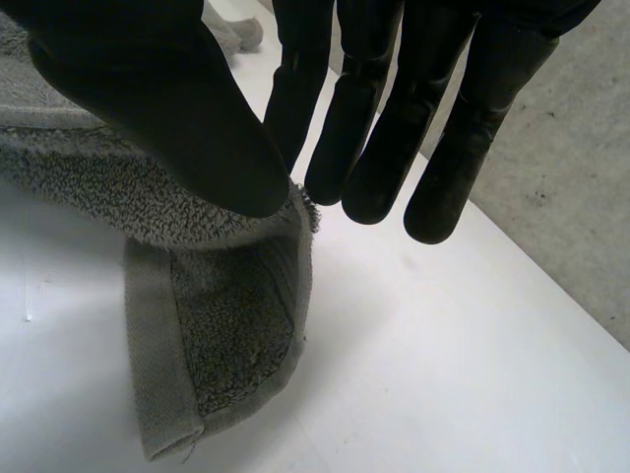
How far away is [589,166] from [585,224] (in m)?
0.081

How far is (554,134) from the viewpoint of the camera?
55.4 centimetres

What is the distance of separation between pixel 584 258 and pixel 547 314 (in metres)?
0.153

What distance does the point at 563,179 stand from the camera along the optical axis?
55.5 cm

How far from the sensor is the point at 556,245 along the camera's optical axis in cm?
57.0

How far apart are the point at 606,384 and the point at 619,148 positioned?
1.002ft

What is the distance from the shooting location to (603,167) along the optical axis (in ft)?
1.720

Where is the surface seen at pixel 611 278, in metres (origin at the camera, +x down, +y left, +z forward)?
(0.063, -0.418, 0.535)

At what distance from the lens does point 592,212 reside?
53.8cm

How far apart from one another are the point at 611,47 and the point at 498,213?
0.842 ft

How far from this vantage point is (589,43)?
0.517 metres

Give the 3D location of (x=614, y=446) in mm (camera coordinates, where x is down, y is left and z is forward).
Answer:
(204, -290, 368)

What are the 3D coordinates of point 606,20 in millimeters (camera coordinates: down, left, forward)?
(-278, -386, 503)

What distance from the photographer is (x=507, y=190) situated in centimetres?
60.1

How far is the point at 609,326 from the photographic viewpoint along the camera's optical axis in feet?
1.784

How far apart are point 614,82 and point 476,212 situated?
9.39 inches

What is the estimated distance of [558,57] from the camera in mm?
539

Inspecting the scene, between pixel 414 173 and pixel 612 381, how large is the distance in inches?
13.55
